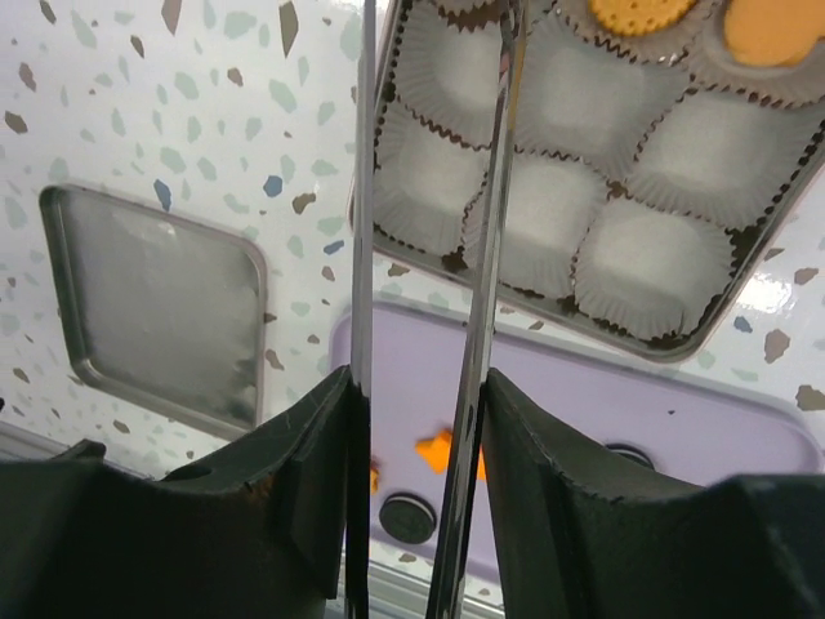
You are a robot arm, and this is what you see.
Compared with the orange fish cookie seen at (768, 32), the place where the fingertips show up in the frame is lower.
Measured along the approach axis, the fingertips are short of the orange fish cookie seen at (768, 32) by 13.6 centimetres.
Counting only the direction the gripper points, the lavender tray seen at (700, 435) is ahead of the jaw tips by 6.1 centimetres.
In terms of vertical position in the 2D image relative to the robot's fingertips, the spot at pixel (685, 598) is further down.
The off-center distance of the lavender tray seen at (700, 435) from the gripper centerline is 17.2 centimetres right.
